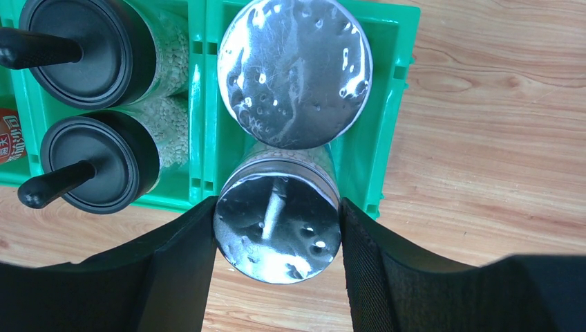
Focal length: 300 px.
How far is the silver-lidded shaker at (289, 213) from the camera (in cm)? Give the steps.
Real size ≈ 5.1 cm
Edges: (215, 209), (338, 217)
Size in the image = sqrt((338 - 215)^2 + (217 - 209)^2) = 123 px
Depth = focal length * real size / size in the image = 300 * 5.1 / 123 = 12.4 cm
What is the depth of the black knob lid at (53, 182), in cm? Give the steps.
Real size ≈ 3.7 cm
Edges: (22, 202), (88, 162)
Size in the image = sqrt((88 - 22)^2 + (202 - 162)^2) = 77 px
Depth = focal length * real size / size in the image = 300 * 3.7 / 77 = 14.4 cm
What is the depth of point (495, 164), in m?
0.261
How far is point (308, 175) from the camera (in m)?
0.122
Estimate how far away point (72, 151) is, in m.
0.169
